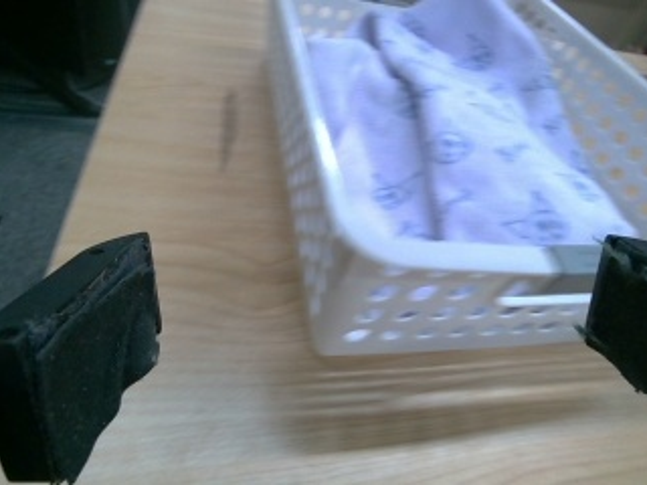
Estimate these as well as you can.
<question>Find the distance between the spot at pixel 249,51 and the camera. In centimeters, please. Number only.</question>
<answer>35.0</answer>
<question>What's the depth to the white basket near 334,294? In centimeters, please. Number only.</question>
<answer>14.9</answer>
<question>Please report the distance between the lens and the spot at pixel 504,176. In centimeters, please. Number only.</question>
<answer>21.4</answer>
